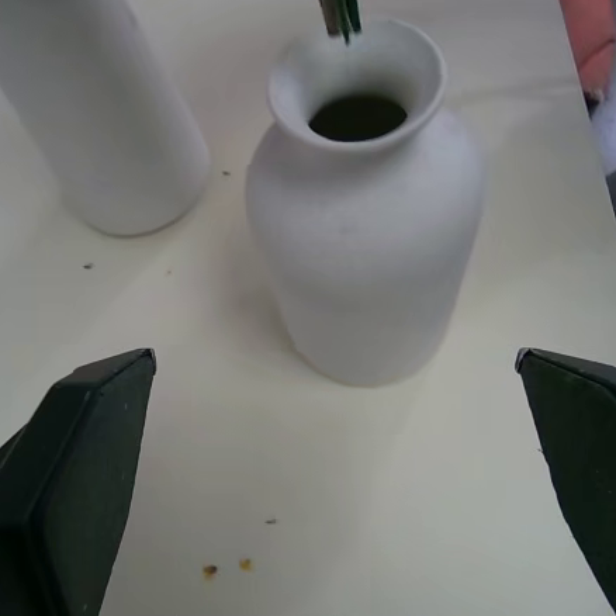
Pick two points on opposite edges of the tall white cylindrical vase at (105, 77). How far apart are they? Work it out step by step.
Actual size ≈ 6.4 cm
Edges: (23, 125), (151, 51)
Size in the image = √((151 - 23)² + (125 - 51)²) = 148 px
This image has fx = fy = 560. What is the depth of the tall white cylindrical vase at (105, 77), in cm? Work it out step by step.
Distance from the camera = focal length · actual size / size in the image = 560 · 6.4 / 148 = 24.2 cm
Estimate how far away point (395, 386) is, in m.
0.247
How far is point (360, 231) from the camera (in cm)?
15.3
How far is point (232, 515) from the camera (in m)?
0.236
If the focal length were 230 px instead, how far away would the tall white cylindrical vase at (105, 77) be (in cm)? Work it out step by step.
Distance from the camera = focal length · actual size / size in the image = 230 · 6.4 / 148 = 9.9 cm
